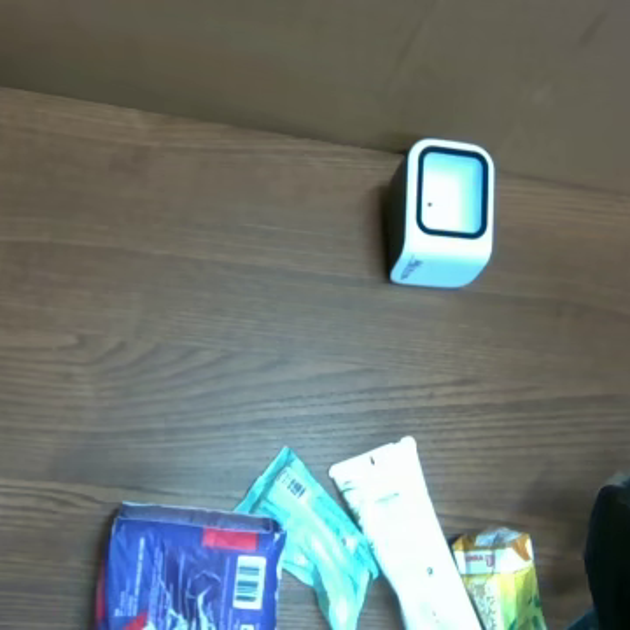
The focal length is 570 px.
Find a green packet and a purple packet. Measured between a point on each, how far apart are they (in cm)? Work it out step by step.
Green packet: pixel (329, 560), depth ≈ 43.3 cm
Purple packet: pixel (193, 559), depth ≈ 38.1 cm
Difference across the image ≈ 9.9 cm
Depth difference = 43.3 − 38.1 = 5.2 cm
Total distance = √(difference across the image² + depth difference²) = √(9.9² + 5.2²) = 11.2 cm
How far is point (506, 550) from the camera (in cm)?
44.3
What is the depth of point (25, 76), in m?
0.574
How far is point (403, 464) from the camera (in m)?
0.477
